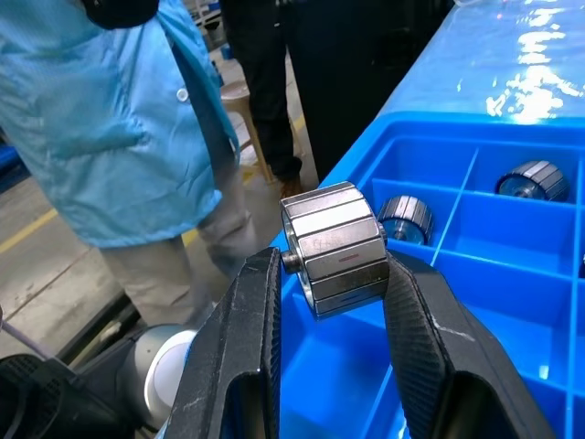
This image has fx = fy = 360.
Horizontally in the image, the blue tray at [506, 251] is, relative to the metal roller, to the right.
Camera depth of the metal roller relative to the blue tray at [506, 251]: closer.
